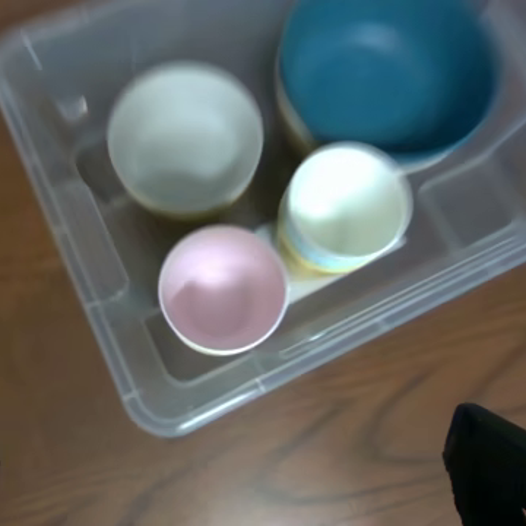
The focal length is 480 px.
Tell me which of the yellow cup at pixel (x=345, y=205) and the blue bowl at pixel (x=387, y=66) is more distant from the lens.
Answer: The blue bowl
will need to grip the pink cup at pixel (x=222, y=287), how wide is it
Report lengths in cm. Roughly is fine. Write numbers in words.
Answer: Eight centimetres
what is distance of the cream bowl at pixel (x=184, y=139) to the camera
Report lengths in cm. Roughly is fine. Write numbers in words.
Answer: Forty-two centimetres
